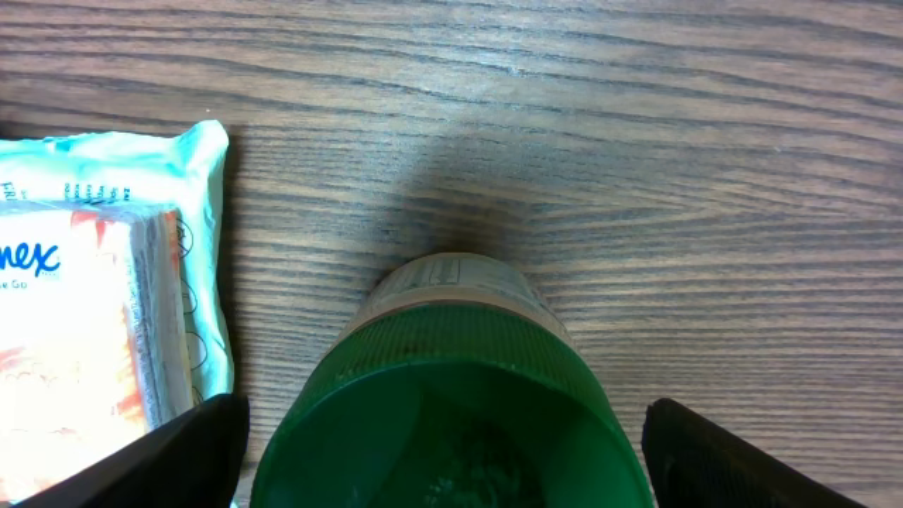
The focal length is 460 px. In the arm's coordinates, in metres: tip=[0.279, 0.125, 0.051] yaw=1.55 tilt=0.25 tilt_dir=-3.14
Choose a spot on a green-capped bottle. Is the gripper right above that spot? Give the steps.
Green-capped bottle: pixel (452, 409)
Spot straight below the gripper: (446, 419)
Gap right in the image ≈ 0.002 m
Gap up in the image ≈ 0.013 m
Image right, in the arm's axes = (cos(yaw), sin(yaw)) = (cos(1.55), sin(1.55)) = (0.021, 1.000)
Image up, in the arm's axes = (-sin(yaw), cos(yaw)) = (-1.000, 0.021)
Move = gap right * image right + gap up * image up = 0.002 * (0.021, 1.000) + 0.013 * (-1.000, 0.021) = (-0.013, 0.002) m
Goal = tip + move = (0.279, 0.125) + (-0.013, 0.002) = (0.266, 0.127) m
Distance to move = sqrt((-0.013)^2 + 0.002^2) = 0.013 m
Lined up (within 0.02 m)? 0.013 < 0.02, so yes
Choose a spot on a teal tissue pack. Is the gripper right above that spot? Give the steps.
Teal tissue pack: pixel (99, 282)
Spot straight below the gripper: (446, 419)
Gap right in the image ≈ -0.080 m
Gap up in the image ≈ 0.025 m
Image right, in the arm's axes = (cos(yaw), sin(yaw)) = (cos(1.55), sin(1.55)) = (0.021, 1.000)
Image up, in the arm's axes = (-sin(yaw), cos(yaw)) = (-1.000, 0.021)
Move = gap right * image right + gap up * image up = -0.080 * (0.021, 1.000) + 0.025 * (-1.000, 0.021) = (-0.027, -0.079) m
Goal = tip + move = (0.279, 0.125) + (-0.027, -0.079) = (0.252, 0.046) m
Distance to move = sqrt((-0.027)^2 + (-0.079)^2) = 0.083 m
Lined up (within 0.02 m)? 0.083 >= 0.02, so no
